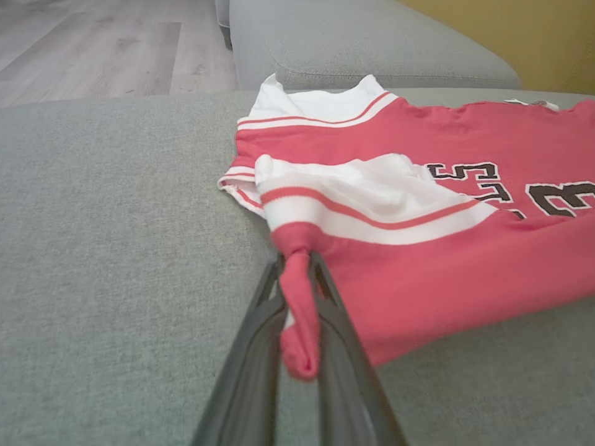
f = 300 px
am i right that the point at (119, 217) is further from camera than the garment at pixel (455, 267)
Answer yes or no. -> Yes.
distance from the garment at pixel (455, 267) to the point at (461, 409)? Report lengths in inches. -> Close to 2.5 in.
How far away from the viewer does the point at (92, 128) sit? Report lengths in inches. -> It's 10.6 in away.
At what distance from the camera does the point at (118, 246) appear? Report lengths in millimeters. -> The depth is 172 mm.
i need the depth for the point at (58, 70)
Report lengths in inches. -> I'd estimate 50.0 in.
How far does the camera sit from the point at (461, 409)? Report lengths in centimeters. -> 13.0 cm, roughly.
